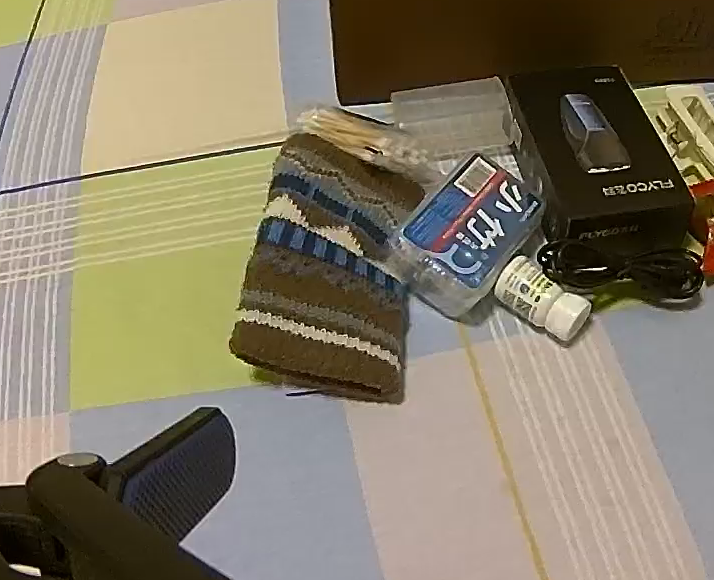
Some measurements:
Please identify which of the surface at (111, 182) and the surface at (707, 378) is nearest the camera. surface at (707, 378)
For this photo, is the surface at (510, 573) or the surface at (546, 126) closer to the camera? surface at (510, 573)
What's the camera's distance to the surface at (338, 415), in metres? 0.373
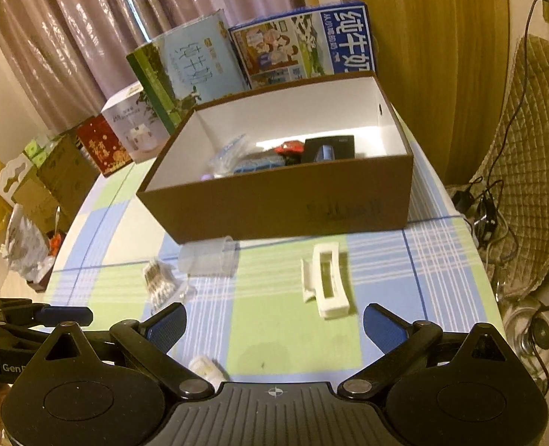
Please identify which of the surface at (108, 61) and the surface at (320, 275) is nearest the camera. surface at (320, 275)
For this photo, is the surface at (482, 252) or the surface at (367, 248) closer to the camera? surface at (367, 248)
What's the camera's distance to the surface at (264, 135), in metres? 0.530
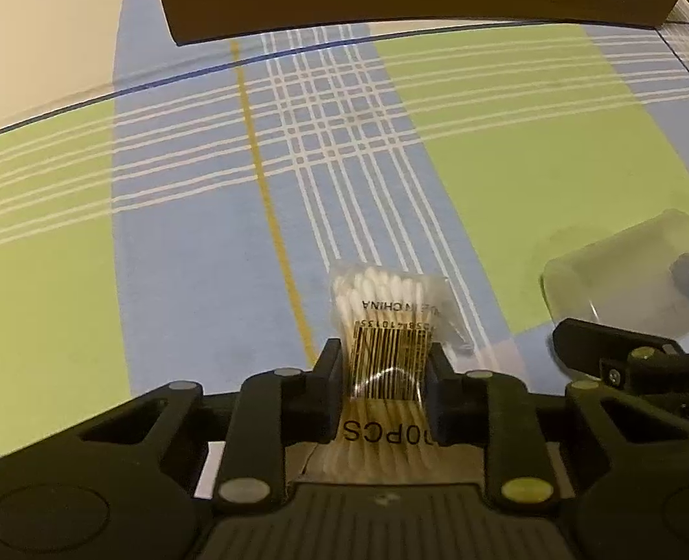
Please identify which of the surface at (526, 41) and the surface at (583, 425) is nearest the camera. surface at (583, 425)
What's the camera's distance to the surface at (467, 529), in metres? 0.055
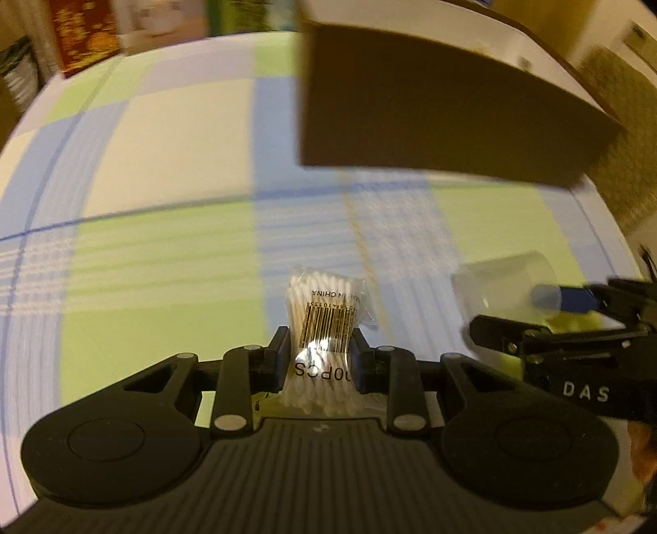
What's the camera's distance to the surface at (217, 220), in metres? 0.211
